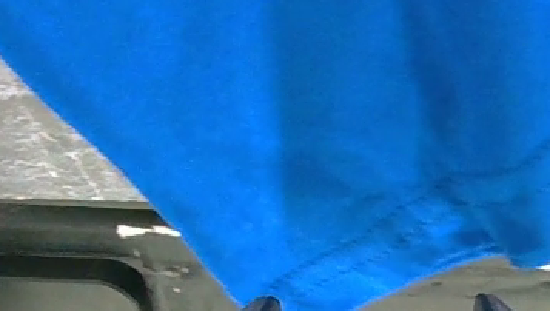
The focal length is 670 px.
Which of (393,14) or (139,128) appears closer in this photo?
(393,14)

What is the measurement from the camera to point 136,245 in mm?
174

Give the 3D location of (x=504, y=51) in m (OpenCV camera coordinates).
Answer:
(0.044, -0.020, 0.124)

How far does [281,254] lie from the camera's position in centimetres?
16.7

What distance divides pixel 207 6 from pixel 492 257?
8.8cm

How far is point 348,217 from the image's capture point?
0.157 metres

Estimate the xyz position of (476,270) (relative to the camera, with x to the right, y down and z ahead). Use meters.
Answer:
(0.051, 0.029, 0.161)

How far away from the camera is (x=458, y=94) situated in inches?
5.16

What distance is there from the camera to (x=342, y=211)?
0.516 ft

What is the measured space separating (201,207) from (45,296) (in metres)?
0.049

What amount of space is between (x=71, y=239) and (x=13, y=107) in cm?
3.6

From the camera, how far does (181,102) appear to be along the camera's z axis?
5.90 inches

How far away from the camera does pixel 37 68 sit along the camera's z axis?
15.1 centimetres

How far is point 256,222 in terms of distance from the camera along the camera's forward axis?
16.3 centimetres

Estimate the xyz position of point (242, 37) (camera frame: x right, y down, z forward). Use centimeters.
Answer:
(-0.6, -2.3, 14.0)

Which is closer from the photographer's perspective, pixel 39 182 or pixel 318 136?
pixel 318 136

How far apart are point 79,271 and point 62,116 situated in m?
0.044

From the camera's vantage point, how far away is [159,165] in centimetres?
15.9

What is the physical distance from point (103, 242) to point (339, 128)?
7.0 centimetres

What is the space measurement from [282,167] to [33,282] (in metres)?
0.073

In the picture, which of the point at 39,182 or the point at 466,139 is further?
the point at 39,182
